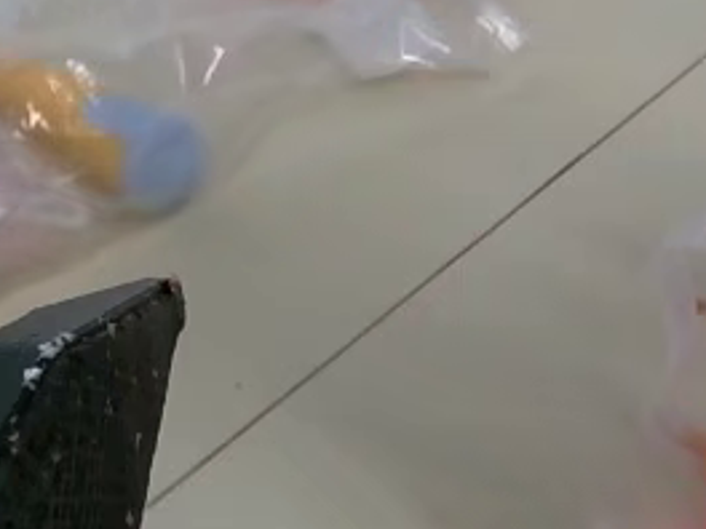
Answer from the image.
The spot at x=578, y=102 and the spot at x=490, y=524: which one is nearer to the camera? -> The spot at x=490, y=524.
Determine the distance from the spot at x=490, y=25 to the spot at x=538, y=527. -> About 0.22 m.
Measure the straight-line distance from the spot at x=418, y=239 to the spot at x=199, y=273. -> About 0.08 m.
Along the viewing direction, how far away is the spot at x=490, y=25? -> About 0.42 m.
